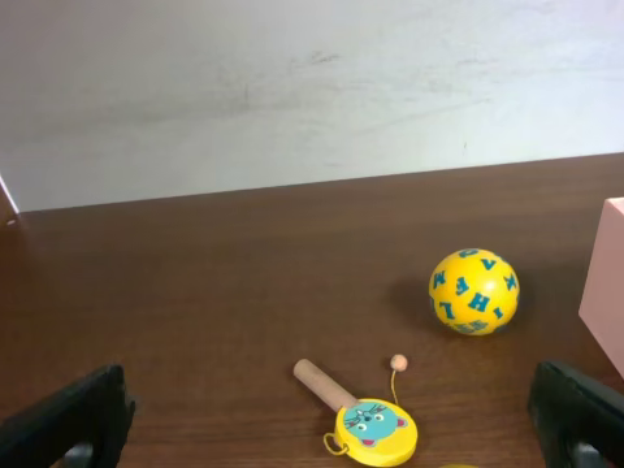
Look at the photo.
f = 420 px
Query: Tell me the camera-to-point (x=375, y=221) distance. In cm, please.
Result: 51.5 cm
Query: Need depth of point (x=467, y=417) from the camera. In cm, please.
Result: 27.0 cm
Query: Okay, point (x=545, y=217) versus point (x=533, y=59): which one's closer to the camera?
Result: Point (x=545, y=217)
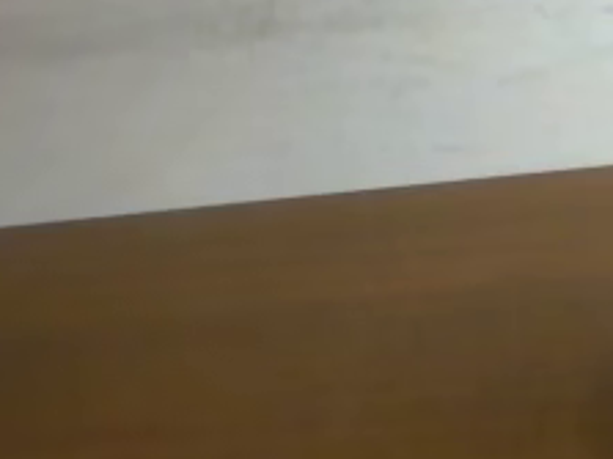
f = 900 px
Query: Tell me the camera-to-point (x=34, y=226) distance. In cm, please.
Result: 71.1 cm
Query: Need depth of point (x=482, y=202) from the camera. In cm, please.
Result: 59.9 cm
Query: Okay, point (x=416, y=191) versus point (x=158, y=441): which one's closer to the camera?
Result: Point (x=158, y=441)
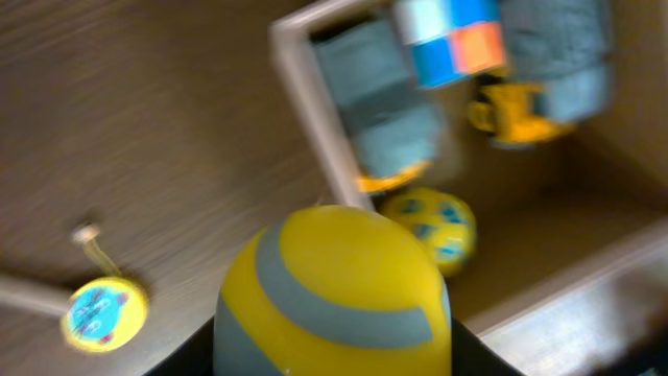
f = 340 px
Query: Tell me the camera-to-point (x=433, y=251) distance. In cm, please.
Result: 21.0 cm
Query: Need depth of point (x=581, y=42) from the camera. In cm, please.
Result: 18.3 cm
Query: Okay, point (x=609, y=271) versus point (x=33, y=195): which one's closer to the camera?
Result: Point (x=609, y=271)
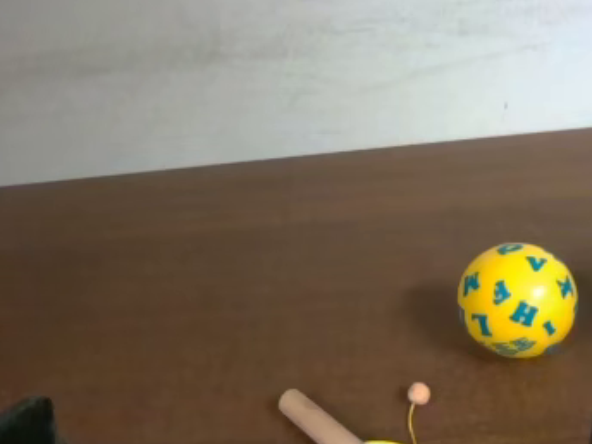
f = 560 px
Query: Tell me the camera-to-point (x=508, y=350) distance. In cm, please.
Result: 30.2 cm
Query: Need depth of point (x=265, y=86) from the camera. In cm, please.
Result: 58.5 cm
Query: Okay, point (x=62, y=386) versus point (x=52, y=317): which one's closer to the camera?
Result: Point (x=62, y=386)
